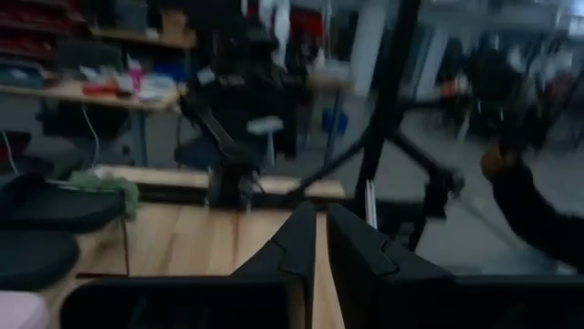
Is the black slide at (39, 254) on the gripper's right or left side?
left
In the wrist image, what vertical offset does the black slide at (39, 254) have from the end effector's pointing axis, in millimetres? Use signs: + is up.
-149
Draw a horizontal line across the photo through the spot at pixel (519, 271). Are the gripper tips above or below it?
above
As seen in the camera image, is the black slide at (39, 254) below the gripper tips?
yes
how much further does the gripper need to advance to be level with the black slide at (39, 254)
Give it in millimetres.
177
